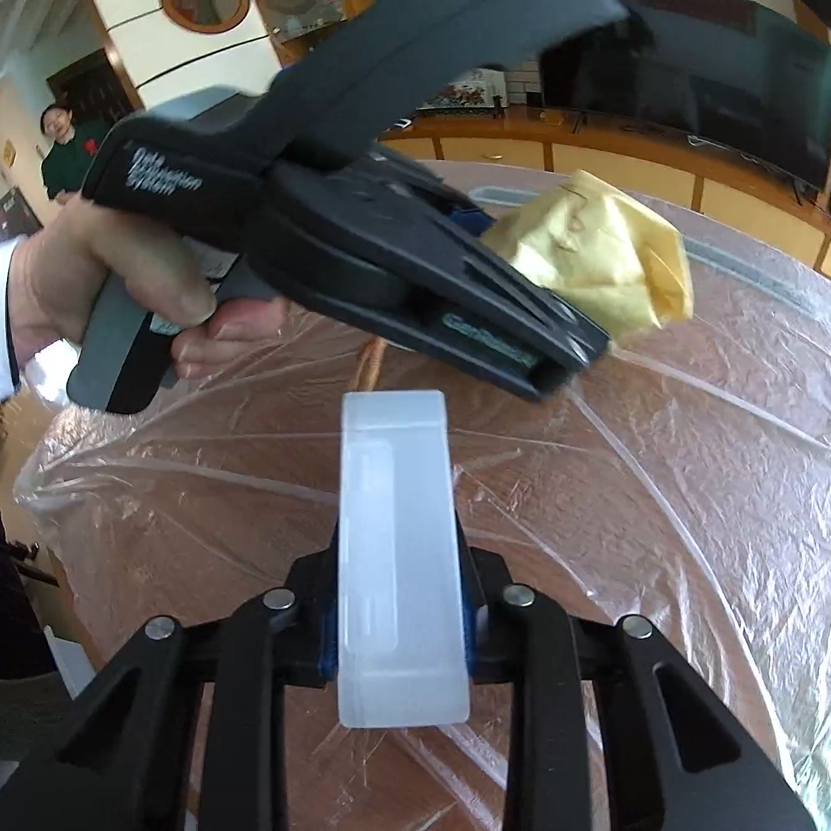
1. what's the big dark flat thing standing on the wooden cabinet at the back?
it's a flat-screen tv.
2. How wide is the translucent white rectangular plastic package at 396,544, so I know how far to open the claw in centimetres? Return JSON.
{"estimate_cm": 2.7}
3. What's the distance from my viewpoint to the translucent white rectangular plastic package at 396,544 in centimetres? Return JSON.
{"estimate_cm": 8.4}
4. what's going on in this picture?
a gripper is holding a translucent white plastic object over a plastic-covered table, while a hand holds another black and grey gripper near a crumpled yellow item and a person stands in the background.
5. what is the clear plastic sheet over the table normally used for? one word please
protection
